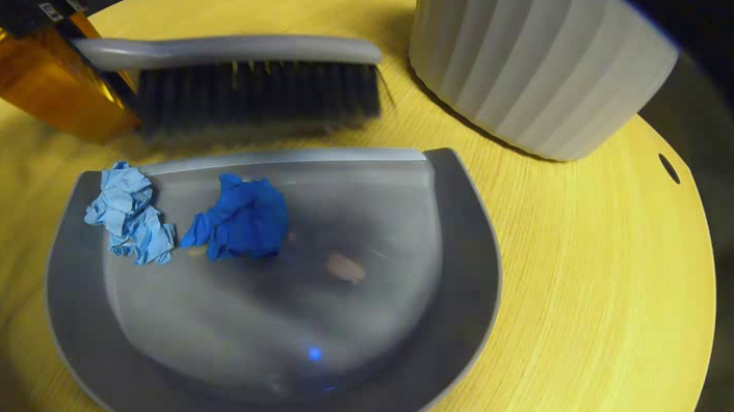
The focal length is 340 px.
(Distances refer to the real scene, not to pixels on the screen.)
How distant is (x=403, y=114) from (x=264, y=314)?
158mm

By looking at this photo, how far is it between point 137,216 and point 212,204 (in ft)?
0.13

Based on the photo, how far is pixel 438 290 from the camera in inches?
5.76

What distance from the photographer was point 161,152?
0.17 meters

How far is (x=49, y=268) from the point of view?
8.9 centimetres

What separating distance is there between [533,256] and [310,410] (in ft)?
0.47

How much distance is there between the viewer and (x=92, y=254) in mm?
117

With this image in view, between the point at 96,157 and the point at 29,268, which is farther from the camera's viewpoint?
the point at 96,157

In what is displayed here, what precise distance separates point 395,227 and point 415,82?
138 millimetres

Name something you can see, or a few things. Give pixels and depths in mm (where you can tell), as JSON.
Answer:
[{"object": "grey-handled bristle broom", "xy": [246, 79]}, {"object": "yellow wooden desktop", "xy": [596, 307]}, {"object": "grey plastic dustpan", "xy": [274, 307], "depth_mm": 131}, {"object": "white ribbed bin", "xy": [533, 67]}]

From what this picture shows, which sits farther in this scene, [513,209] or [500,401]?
[513,209]

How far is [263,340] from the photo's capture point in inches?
4.83

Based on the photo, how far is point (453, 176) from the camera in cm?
16.2

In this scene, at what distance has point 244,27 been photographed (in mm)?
256

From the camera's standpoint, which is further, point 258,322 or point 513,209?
point 513,209

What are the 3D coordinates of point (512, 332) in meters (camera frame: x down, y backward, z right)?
(0.062, -0.141, 0.075)

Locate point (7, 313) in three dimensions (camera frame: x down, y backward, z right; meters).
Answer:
(0.058, -0.094, -0.199)

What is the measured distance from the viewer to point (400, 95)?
217mm
